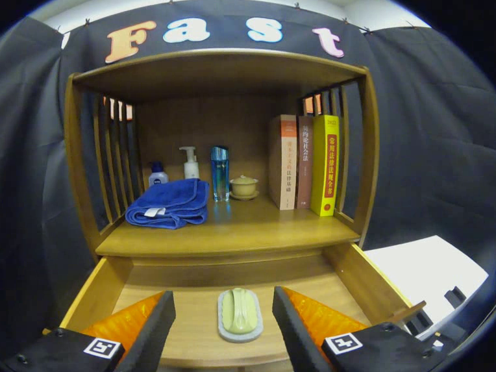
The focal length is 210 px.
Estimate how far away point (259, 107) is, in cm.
59.6
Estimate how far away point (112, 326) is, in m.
0.09
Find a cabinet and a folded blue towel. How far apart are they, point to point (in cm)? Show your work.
Cabinet: at (213, 72), depth ≈ 34.7 cm
Folded blue towel: at (169, 205), depth ≈ 47.1 cm
Offset in the image plane ≈ 32.8 cm
Depth offset = 47.1 - 34.7 = 12.4 cm
Distance = √(offset in the image plane² + depth offset²) = √(32.8² + 12.4²) = 35.1 cm
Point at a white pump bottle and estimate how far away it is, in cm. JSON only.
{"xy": [189, 163], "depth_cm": 62.6}
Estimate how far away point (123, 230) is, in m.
0.45
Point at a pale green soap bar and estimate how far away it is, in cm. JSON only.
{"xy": [239, 310], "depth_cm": 33.7}
